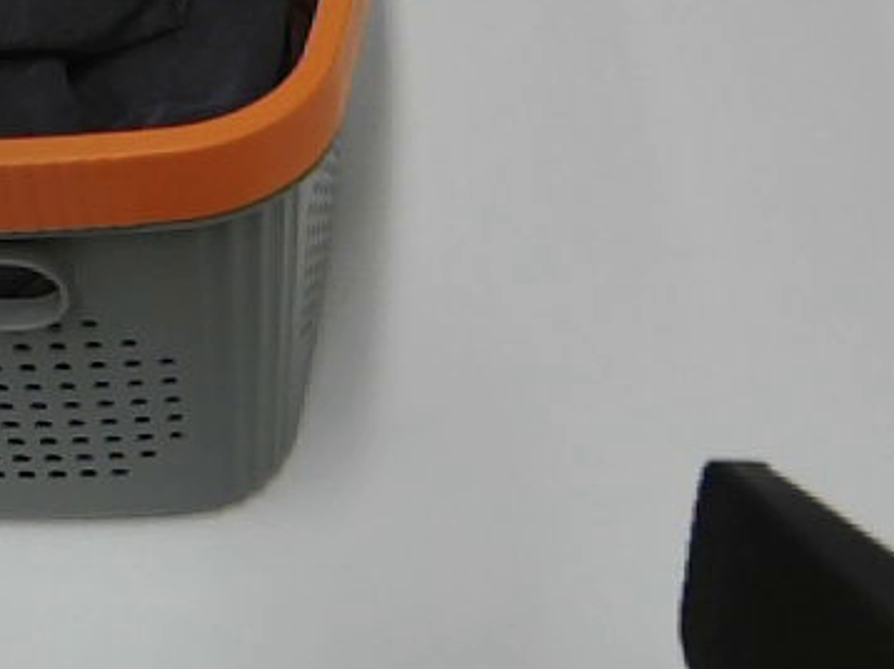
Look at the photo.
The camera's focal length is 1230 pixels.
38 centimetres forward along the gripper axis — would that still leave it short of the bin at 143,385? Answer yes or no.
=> no
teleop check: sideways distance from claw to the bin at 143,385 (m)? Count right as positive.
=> -0.046
